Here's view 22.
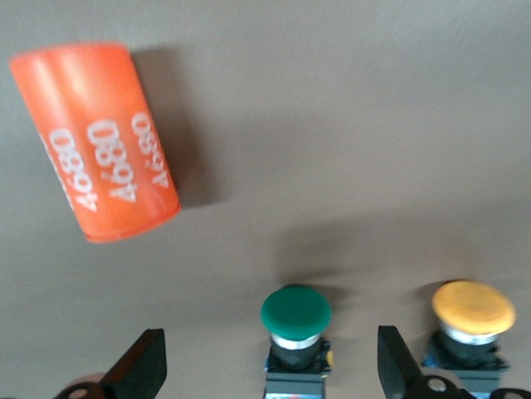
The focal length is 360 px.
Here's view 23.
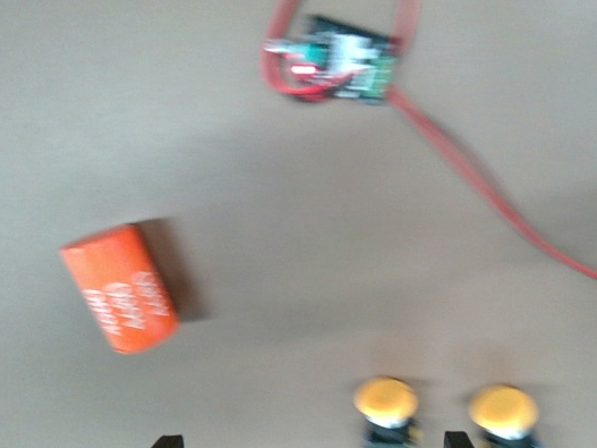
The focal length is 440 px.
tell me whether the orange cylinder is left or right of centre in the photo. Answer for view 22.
left
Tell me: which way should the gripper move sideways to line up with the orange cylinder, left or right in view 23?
left
